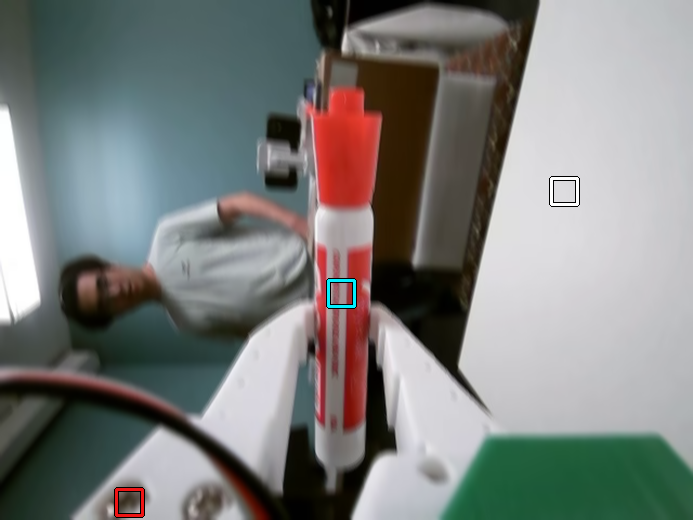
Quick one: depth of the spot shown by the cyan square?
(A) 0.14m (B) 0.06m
(A) 0.14m

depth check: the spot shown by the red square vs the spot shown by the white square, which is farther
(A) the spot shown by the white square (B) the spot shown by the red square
(A) the spot shown by the white square

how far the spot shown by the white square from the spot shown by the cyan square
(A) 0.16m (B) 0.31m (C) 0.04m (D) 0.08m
(B) 0.31m

